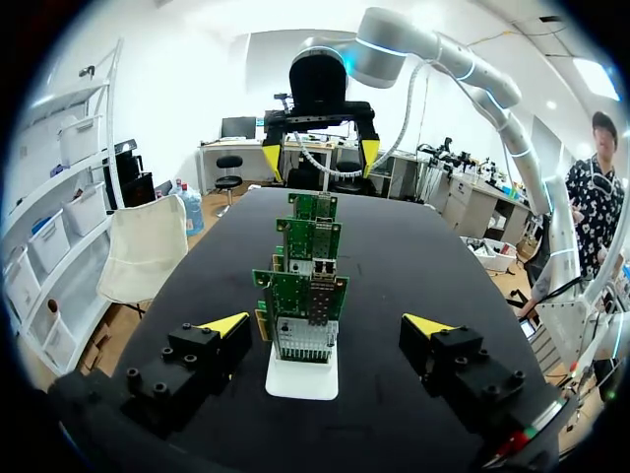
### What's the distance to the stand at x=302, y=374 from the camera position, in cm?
19.9 centimetres

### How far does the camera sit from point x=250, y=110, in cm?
251.8 centimetres

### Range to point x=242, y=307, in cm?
27.7 centimetres

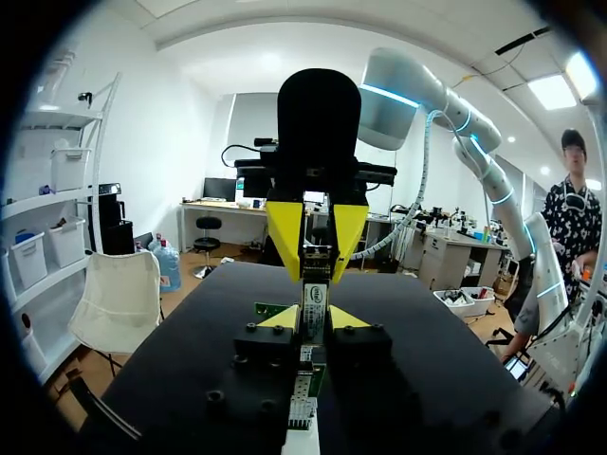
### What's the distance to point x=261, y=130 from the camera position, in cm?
272.5 centimetres

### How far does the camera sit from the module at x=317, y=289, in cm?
10.0 centimetres

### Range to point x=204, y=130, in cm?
249.8 centimetres

